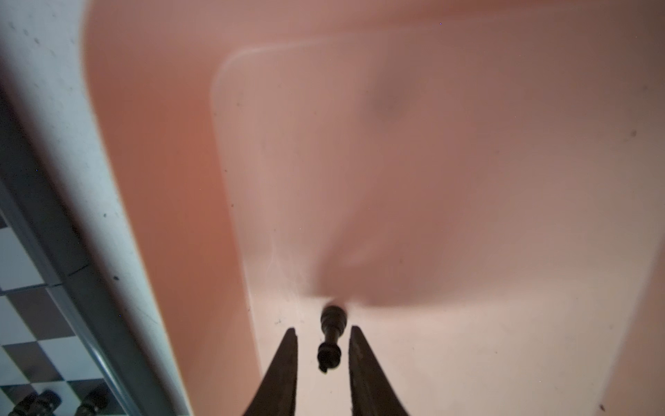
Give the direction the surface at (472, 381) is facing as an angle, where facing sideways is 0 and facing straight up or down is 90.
90°
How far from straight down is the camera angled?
19°
